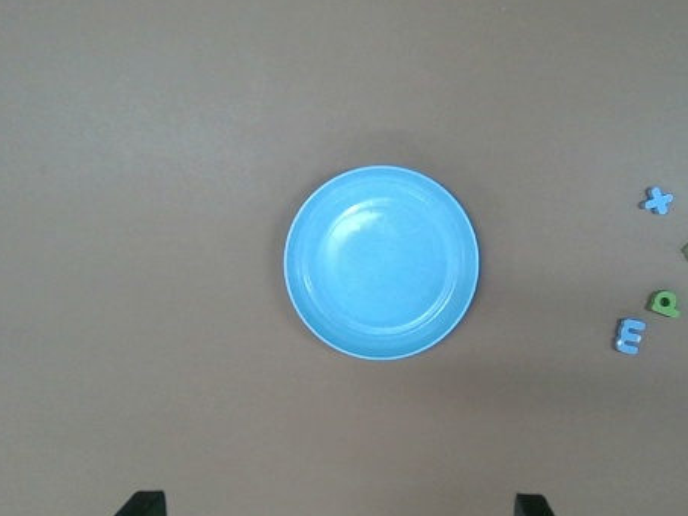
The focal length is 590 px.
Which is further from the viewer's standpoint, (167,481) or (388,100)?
(167,481)

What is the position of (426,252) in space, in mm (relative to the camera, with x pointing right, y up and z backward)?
(86, 5, -618)

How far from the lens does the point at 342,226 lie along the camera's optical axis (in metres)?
0.620

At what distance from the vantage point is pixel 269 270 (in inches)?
24.94

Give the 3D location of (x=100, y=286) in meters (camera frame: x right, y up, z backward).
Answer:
(-0.260, -0.031, -0.643)

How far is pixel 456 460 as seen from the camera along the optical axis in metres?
0.640

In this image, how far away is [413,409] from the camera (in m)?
0.638

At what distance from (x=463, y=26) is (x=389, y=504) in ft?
1.708

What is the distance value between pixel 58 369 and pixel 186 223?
0.217 meters

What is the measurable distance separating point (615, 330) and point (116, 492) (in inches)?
23.15

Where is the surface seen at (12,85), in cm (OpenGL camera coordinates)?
(-33.6, 17.4, -63.0)

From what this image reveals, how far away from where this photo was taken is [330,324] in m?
0.622

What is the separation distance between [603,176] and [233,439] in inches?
19.35

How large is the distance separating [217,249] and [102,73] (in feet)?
0.690

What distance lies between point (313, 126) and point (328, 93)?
3.7 centimetres

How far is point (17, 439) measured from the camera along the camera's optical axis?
2.167ft

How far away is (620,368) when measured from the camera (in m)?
0.625

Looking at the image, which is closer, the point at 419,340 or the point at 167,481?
the point at 419,340

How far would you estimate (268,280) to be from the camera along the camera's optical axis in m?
0.634

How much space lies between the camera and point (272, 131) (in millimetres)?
623
